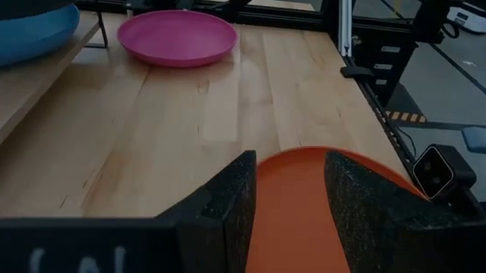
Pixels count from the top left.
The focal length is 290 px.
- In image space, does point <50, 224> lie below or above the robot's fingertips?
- below
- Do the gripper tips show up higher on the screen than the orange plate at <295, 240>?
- yes
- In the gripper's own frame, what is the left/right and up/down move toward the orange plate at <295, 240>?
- right: 1.3cm and down: 13.4cm
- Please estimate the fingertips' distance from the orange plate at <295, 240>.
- 16.9cm
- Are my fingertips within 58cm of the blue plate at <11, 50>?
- yes
